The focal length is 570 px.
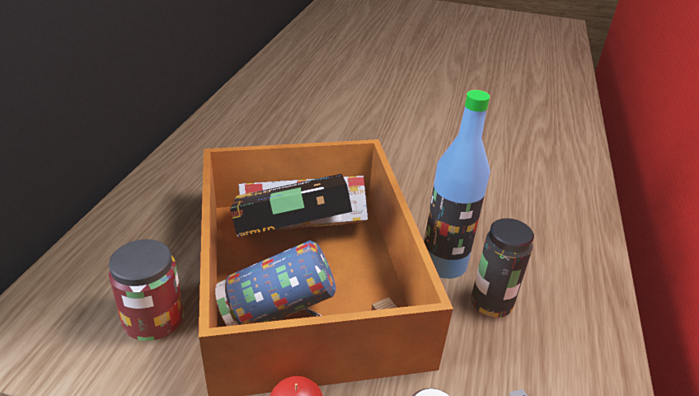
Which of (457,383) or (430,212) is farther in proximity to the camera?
(430,212)

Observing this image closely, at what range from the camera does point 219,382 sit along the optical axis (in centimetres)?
69.3

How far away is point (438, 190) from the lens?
2.726 ft

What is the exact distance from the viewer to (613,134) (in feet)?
5.25

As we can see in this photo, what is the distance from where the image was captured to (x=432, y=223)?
868 mm

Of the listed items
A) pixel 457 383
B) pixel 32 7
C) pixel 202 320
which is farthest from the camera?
pixel 32 7

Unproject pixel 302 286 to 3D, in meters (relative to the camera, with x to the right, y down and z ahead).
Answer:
(-0.061, 0.114, 0.736)

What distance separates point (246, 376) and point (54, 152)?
1.637ft

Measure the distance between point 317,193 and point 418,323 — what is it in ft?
0.76

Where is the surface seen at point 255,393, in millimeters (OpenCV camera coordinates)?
(-119, 245, 719)

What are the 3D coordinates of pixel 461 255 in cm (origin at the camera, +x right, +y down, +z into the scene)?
(17.2, 8.8, 88.0)

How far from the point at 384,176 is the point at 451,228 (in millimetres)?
153

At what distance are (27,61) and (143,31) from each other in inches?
11.60

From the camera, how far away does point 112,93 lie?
3.364 ft

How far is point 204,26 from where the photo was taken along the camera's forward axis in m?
1.30

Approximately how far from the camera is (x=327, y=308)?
2.749 feet

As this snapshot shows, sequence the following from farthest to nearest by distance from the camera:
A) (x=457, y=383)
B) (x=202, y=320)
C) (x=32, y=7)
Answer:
(x=32, y=7) > (x=457, y=383) > (x=202, y=320)

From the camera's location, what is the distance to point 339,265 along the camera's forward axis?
914 mm

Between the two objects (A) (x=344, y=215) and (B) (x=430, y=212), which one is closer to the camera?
(B) (x=430, y=212)

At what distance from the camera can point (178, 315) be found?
0.79 metres

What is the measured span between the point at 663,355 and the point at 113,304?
888 mm

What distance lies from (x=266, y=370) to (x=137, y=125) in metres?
0.64

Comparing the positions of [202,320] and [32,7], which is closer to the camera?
[202,320]
